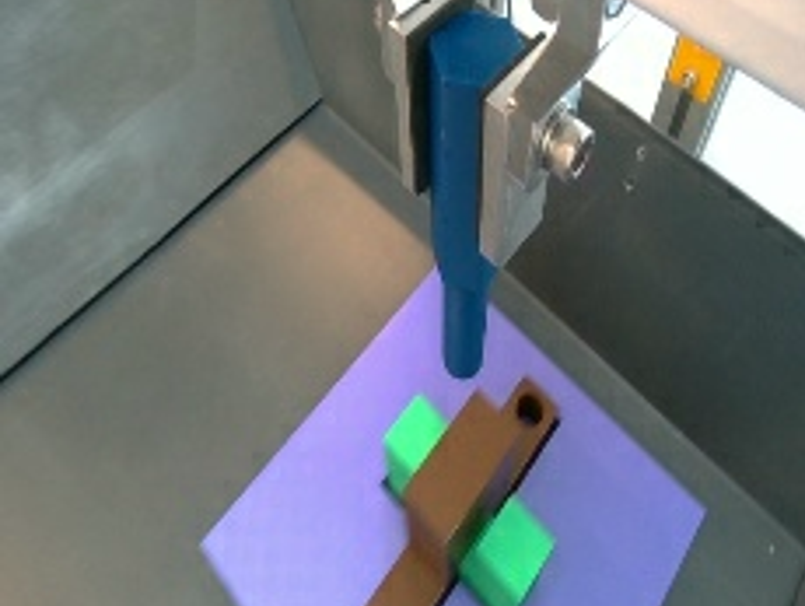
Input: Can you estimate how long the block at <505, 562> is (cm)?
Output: 5.4 cm
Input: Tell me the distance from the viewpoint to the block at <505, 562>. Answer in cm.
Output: 28.4 cm
